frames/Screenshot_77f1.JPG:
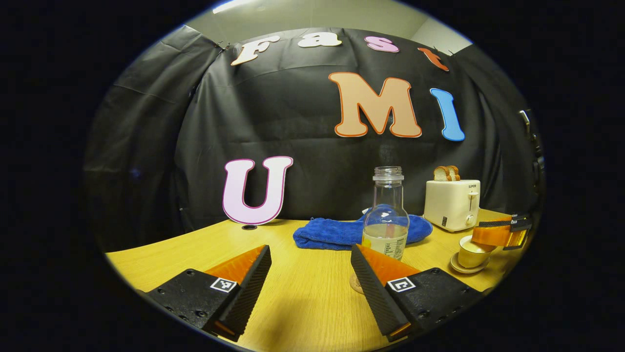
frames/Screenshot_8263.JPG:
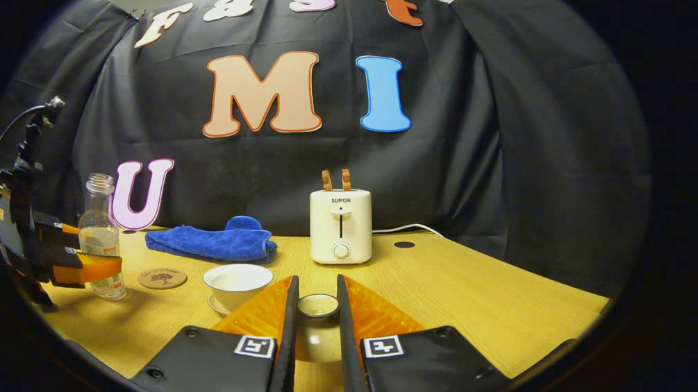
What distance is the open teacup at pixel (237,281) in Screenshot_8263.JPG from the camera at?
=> 24.3 cm
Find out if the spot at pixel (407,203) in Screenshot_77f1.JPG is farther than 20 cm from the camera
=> yes
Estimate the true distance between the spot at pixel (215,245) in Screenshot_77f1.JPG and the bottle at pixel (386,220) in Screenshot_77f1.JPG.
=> 39.0 cm
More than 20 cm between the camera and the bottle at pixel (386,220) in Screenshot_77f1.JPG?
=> no
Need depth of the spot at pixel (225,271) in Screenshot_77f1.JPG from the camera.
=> 8.2 cm
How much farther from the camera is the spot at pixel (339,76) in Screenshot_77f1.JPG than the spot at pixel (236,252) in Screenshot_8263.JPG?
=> 15.4 cm
